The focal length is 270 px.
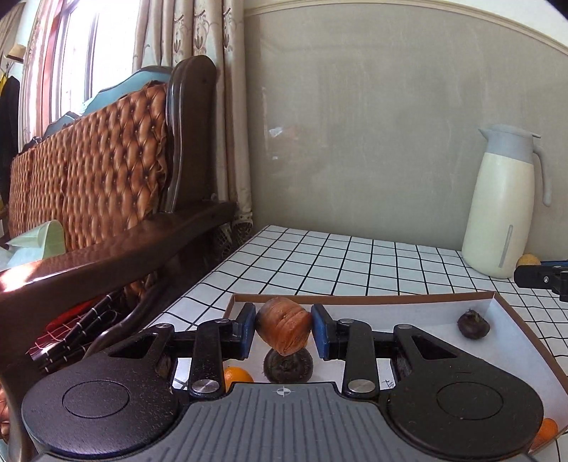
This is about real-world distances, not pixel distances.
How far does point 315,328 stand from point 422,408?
0.077 meters

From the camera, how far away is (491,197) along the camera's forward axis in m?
0.349

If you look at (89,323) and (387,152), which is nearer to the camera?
(89,323)

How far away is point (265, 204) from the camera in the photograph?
0.647 meters

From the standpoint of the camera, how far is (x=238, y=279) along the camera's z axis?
40.1cm

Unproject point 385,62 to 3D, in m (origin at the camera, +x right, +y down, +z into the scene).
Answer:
(0.212, -0.383, 0.430)

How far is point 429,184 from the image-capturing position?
0.493 meters

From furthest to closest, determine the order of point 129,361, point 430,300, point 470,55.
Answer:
point 470,55
point 430,300
point 129,361

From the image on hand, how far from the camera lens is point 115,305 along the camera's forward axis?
477 millimetres

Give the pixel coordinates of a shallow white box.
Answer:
[419, 313]

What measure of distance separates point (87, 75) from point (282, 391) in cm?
151.9

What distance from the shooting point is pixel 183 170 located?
482 mm

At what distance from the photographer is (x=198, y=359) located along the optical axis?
0.074 meters

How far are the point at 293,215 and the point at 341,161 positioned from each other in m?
0.173

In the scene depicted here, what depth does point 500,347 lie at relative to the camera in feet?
0.734

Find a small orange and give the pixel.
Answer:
(237,377)

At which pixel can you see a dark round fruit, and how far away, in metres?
(288, 367), 0.210 metres

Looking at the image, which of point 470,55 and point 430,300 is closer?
point 430,300

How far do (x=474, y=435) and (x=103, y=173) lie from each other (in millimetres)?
714

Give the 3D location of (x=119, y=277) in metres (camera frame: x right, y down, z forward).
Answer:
(-0.219, 0.042, 0.306)

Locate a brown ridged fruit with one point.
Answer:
(283, 329)
